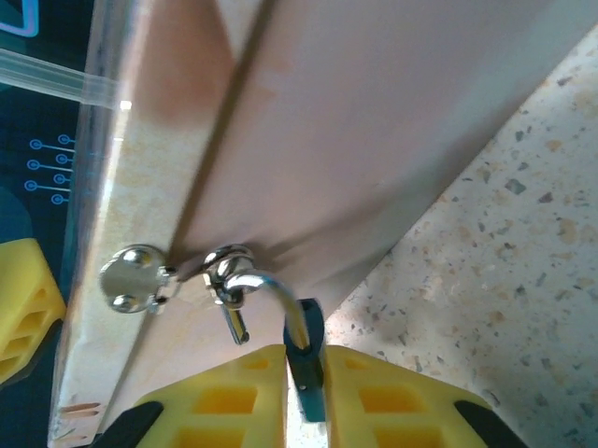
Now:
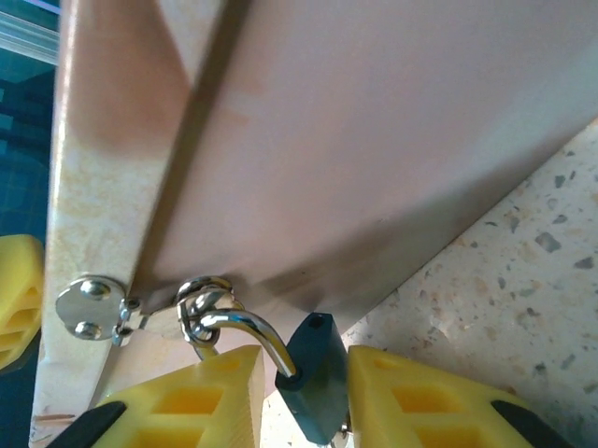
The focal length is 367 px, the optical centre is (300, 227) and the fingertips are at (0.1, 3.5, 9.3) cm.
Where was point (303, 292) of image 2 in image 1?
[312, 257]
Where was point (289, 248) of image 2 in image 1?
[301, 216]
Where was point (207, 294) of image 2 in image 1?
[234, 260]
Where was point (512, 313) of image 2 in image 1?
[492, 250]
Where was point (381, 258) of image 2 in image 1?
[378, 221]
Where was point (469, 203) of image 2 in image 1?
[448, 165]
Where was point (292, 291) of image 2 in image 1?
[304, 257]
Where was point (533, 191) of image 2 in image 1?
[499, 147]
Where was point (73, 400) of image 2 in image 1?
[100, 385]
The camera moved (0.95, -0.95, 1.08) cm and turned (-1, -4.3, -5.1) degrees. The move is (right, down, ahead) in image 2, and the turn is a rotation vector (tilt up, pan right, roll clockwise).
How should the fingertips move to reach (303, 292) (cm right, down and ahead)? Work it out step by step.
Match in image 1: (312, 257)
Lens distortion: small
Without the rotation = (312, 257) rotated by (1, 4.3, 5.1) degrees = (337, 253)
Parallax in y = 253 - 292 = -39 px
Pixels from centre = 253 - 227 = 26 px
Depth = (focal length × move down - pixels from centre × move ahead) / parallax = (367 × (-0.95) - 26 × 1.08) / (-39) = (-348.65 - 28.08) / (-39) = -376.73 / (-39) = 9.7 cm
Right of the camera = (x - centre x) × depth / focal length = (303 - 300) × 9.7 / 367 = 0.1 cm
Down from the camera = (y - centre y) × depth / focal length = (292 - 227) × 9.7 / 367 = 1.7 cm
From the fingertips = (right, down, depth) - fingertips = (0.1, 1.7, 9.7) - (0.1, 3.5, 9.3) = (0.0, -1.8, 0.4) cm
Between the fingers? maybe
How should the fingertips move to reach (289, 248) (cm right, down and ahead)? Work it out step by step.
Match in image 1: (301, 216)
Lens distortion: small
Without the rotation = (301, 216) rotated by (1, 4.3, 5.1) degrees = (330, 211)
Parallax in x = 330 - 289 = 41 px
Pixels from centre = 330 - 300 = 30 px
Depth = (focal length × move right - pixels from centre × move ahead) / parallax = (367 × 0.95 - 30 × 1.08) / 41 = (348.65 - 32.4) / 41 = 316.25 / 41 = 7.7 cm
Right of the camera = (x - centre x) × depth / focal length = (289 - 300) × 7.7 / 367 = -0.2 cm
Down from the camera = (y - centre y) × depth / focal length = (248 - 227) × 7.7 / 367 = 0.4 cm
From the fingertips = (right, down, depth) - fingertips = (-0.2, 0.4, 7.7) - (0.1, 3.5, 9.3) = (-0.3, -3.1, -1.6) cm
Between the fingers? no
